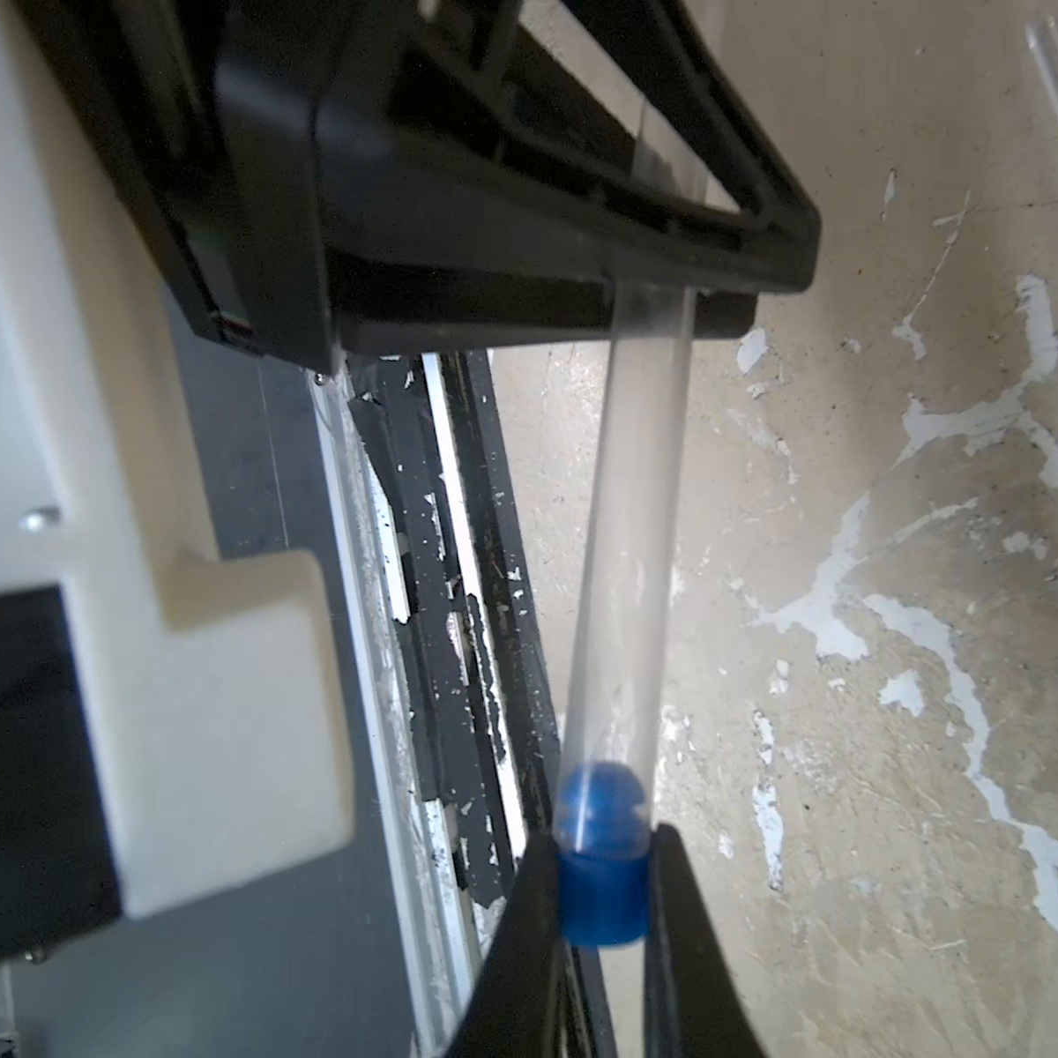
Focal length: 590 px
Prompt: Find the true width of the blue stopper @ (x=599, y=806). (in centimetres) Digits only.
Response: 1.2

